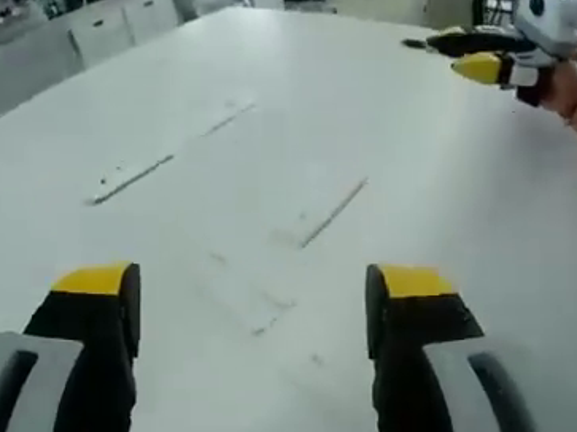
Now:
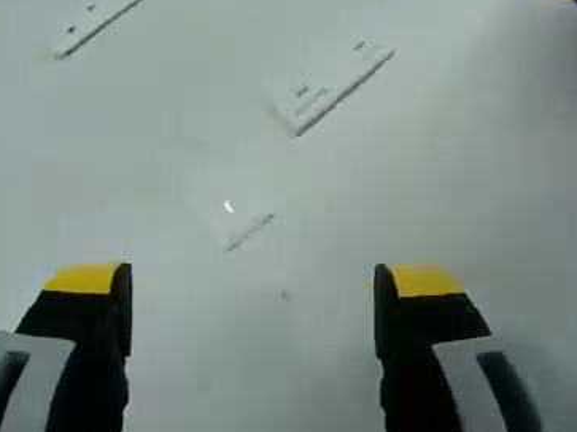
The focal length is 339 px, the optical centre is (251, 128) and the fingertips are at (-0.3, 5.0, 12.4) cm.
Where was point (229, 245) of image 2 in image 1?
[253, 331]
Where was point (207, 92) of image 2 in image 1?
[227, 225]
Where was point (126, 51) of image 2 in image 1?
[156, 200]
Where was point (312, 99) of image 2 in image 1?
[311, 219]
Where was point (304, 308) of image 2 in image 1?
[324, 371]
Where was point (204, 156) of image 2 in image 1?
[227, 269]
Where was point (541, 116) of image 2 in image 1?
[512, 202]
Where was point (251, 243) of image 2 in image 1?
[273, 328]
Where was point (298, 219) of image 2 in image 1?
[312, 306]
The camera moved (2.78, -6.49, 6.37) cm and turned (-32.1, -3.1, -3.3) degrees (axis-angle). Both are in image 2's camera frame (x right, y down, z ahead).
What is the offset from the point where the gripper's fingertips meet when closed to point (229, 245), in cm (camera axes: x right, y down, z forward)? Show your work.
Same point in image 1: (253, 331)
Lens distortion: too large to triangulate
Estimated depth ≈ 21.6 cm
Right of the camera ≈ -1.4 cm
Down from the camera ≈ 7.8 cm
Offset = (right, down, depth) − fingertips = (-1.4, 7.8, 21.6) − (-0.3, 5.0, 12.4) = (-1.1, 2.8, 9.2) cm
If I closed now, would that point be between the fingertips? no
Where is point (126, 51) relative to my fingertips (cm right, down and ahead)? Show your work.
Same point in image 1: (156, 200)
Lens distortion: too large to triangulate
Estimated depth ≈ 30.8 cm
Right of the camera ≈ -12.1 cm
Down from the camera ≈ -7.5 cm
Offset = (right, down, depth) − fingertips = (-12.1, -7.5, 30.8) − (-0.3, 5.0, 12.4) = (-11.8, -12.5, 18.4) cm
If I closed now, would that point be between the fingertips? no
